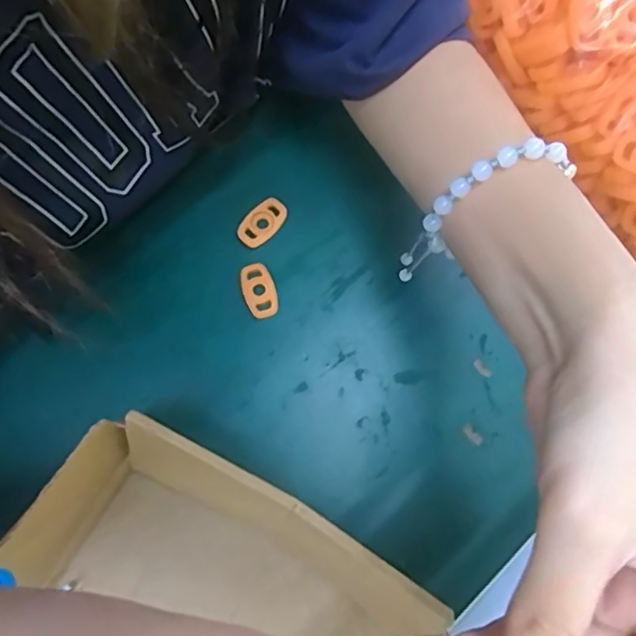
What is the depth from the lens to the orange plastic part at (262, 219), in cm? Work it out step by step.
Opposite edges: (282, 202), (242, 243)
Actual span parallel to the image plane ≈ 3.4 cm
Span in the image = √((282 − 242)² + (243 − 202)²) = 57 px
Focal length ≈ 580 px
Distance from the camera = focal length × actual span / span in the image = 580 × 3.4 / 57 = 34.6 cm
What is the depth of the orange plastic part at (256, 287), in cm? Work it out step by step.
Opposite edges: (251, 264), (267, 318)
Actual span parallel to the image plane ≈ 3.3 cm
Span in the image = √((267 − 251)² + (318 − 264)²) = 56 px
Distance from the camera = focal length × actual span / span in the image = 580 × 3.3 / 56 = 34.2 cm
